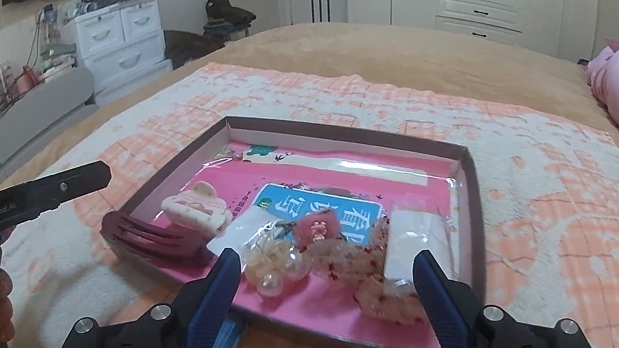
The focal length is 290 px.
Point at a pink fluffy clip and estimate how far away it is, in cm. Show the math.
Position in the image: (317, 227)
Edges: (293, 234), (338, 222)
Size in pixels = sqrt((338 - 293)^2 + (234 - 222)^2) = 47 px
True size ≈ 3.5 cm
Depth = focal length * true size / size in pixels = 290 * 3.5 / 47 = 21.6 cm
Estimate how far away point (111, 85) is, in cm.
109.9
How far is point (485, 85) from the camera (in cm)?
57.7
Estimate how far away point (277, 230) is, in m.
0.222
